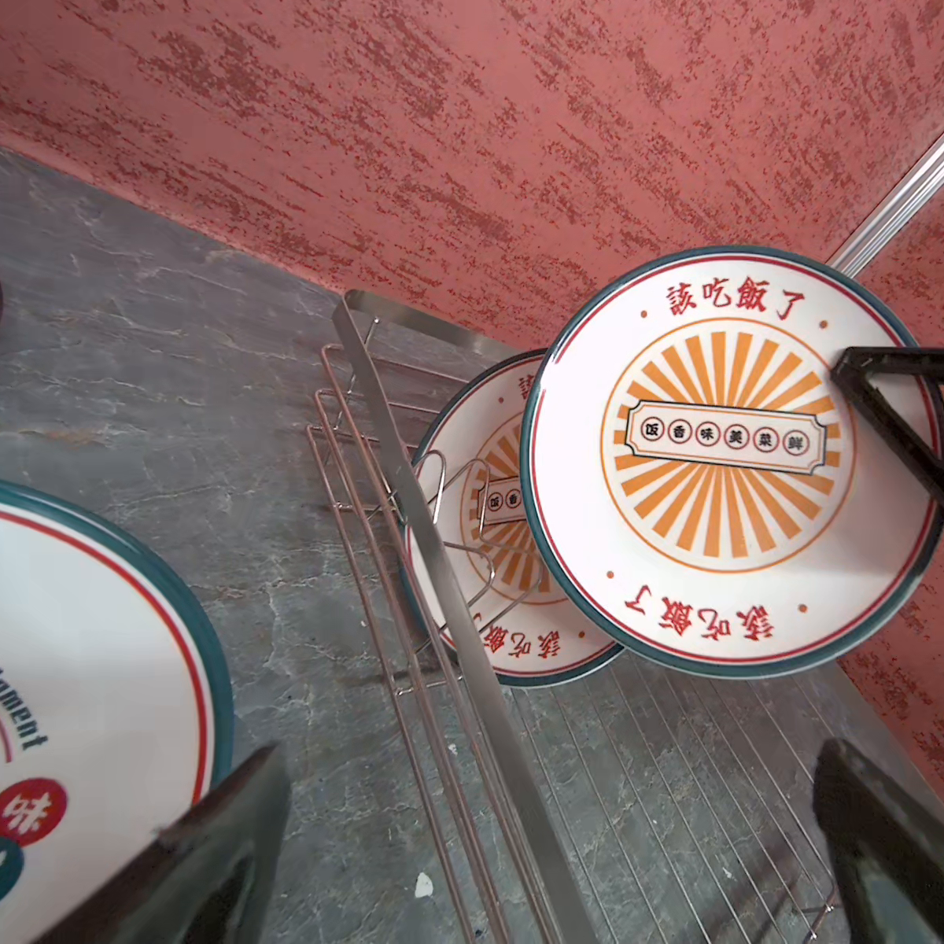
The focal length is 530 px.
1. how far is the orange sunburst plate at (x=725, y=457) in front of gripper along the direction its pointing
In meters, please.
For the fingertips to be even with the orange sunburst plate at (x=725, y=457), the arm must advance 0.16 m.
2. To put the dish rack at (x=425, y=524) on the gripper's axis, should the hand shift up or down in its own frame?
To aim directly at the dish rack at (x=425, y=524), the end effector must shift, in its own frame, down.
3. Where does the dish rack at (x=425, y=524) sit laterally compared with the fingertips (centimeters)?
The left/right displacement of the dish rack at (x=425, y=524) relative to the tool tip is 5 cm left.
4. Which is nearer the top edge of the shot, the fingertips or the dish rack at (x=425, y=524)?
The dish rack at (x=425, y=524) is nearer the top of the shot than the fingertips.
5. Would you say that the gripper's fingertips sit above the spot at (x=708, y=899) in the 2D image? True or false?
True.
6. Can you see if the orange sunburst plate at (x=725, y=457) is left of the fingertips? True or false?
false
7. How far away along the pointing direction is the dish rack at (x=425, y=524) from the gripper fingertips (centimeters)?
Only counting the approach direction, the dish rack at (x=425, y=524) is forward of the fingertip plane by 12 cm.
